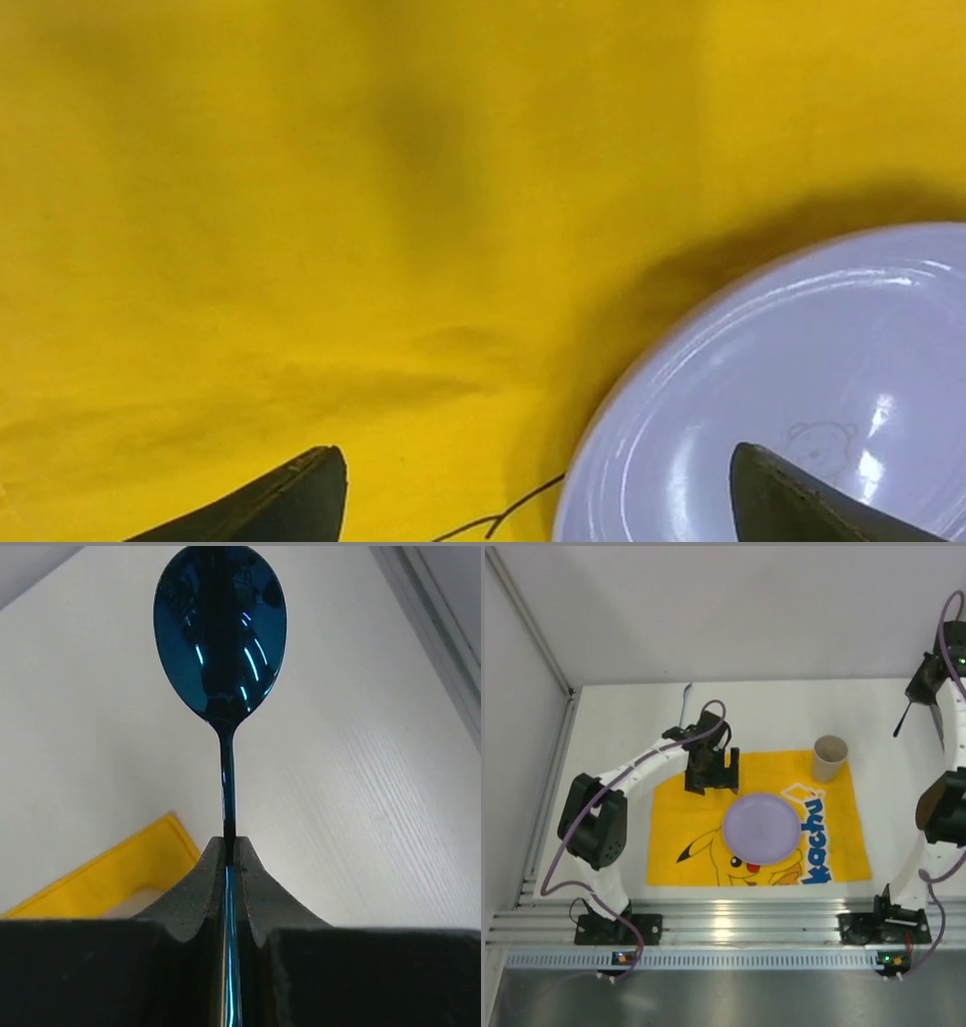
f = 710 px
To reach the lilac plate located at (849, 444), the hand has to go right.
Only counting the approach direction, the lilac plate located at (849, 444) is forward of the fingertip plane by 2.5 inches.
